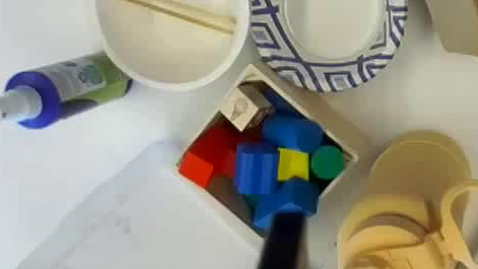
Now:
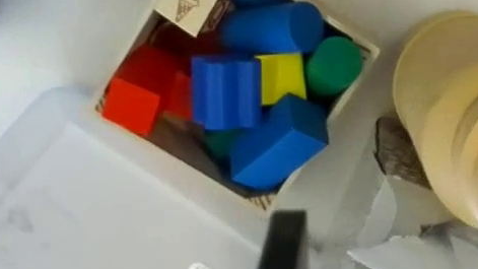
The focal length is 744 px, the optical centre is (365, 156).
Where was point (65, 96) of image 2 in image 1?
[164, 148]
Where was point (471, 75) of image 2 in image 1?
[369, 203]
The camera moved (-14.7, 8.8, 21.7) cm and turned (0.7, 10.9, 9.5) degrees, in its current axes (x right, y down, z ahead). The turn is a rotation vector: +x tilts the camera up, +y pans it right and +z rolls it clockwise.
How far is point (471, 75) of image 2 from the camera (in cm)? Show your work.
In image 1: (369, 203)
Lens distortion: small
Without the rotation = (369, 203) rotated by (-0.7, -10.9, -9.5) degrees = (235, 224)
Parallax in x = 235 - 471 = -236 px
Pixels from centre = 235 - 365 = -130 px
Depth = (focal length * move right - pixels from centre * move ahead) / parallax = (744 * (-14.7) - (-130) * 21.7) / (-236) = (-10936.8 - (-2821)) / (-236) = -8115.8 / (-236) = 34.4 cm
